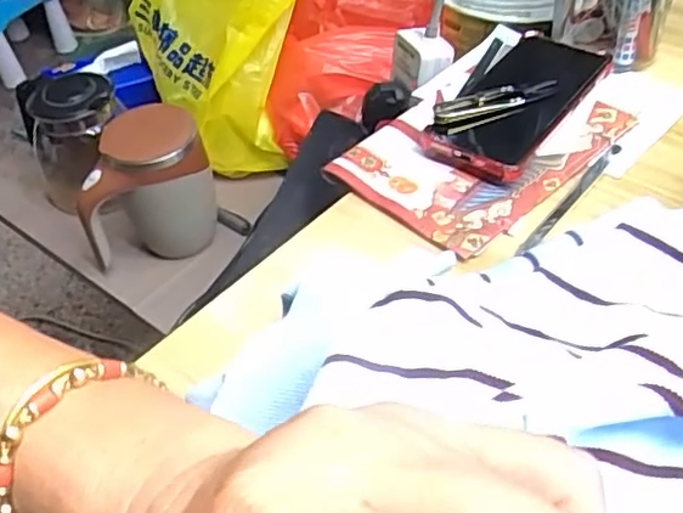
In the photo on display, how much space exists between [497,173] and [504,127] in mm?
53

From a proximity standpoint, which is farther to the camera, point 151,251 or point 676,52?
point 151,251

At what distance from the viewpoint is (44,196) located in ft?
2.565

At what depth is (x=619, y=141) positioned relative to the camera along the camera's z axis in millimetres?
519

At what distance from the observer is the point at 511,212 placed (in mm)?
473

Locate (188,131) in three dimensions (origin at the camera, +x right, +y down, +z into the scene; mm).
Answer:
(-138, -113, 638)

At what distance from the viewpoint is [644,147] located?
1.687 ft

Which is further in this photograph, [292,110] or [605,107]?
[292,110]

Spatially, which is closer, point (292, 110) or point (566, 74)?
point (566, 74)

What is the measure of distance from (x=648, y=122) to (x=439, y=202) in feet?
0.612

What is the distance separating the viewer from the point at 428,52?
62.6cm

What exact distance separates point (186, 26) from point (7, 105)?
135.3 centimetres

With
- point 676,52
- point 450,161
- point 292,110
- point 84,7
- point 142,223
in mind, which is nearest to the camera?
point 450,161

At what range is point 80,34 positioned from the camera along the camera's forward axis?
205.7 cm

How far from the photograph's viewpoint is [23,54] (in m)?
2.112

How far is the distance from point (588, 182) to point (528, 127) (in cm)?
6.2

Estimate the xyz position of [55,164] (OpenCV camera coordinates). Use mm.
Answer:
(-333, -107, 819)

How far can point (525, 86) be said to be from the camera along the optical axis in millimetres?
531

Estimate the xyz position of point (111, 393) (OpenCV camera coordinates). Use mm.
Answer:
(-72, 43, 219)

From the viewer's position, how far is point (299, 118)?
749 mm

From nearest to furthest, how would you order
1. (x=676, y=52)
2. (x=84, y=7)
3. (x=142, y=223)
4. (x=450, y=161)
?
1. (x=450, y=161)
2. (x=676, y=52)
3. (x=142, y=223)
4. (x=84, y=7)

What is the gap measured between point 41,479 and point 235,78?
0.587 metres

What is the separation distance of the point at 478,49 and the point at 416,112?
98mm
